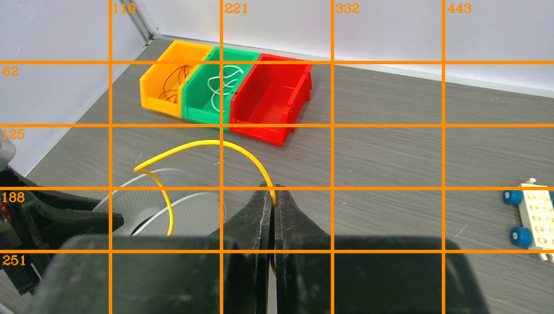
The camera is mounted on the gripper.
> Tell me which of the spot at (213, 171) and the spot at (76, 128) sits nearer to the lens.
The spot at (213, 171).
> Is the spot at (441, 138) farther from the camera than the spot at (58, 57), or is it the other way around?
The spot at (58, 57).
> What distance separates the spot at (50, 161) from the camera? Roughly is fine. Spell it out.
Sixty-five centimetres.
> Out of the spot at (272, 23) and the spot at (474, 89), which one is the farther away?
The spot at (272, 23).
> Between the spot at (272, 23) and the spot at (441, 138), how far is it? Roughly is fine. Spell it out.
Forty-six centimetres.
